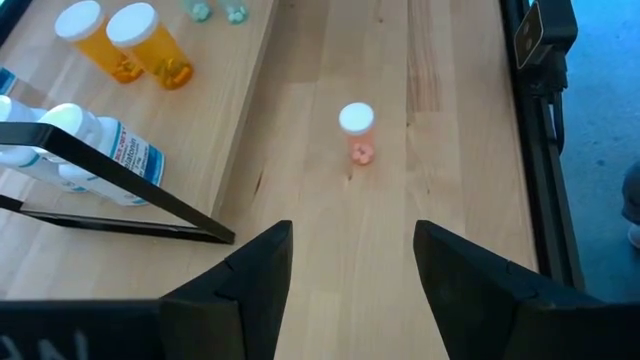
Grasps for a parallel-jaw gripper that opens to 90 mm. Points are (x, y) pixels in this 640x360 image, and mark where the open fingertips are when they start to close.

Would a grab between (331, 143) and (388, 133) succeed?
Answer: Yes

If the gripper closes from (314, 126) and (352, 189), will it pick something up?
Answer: No

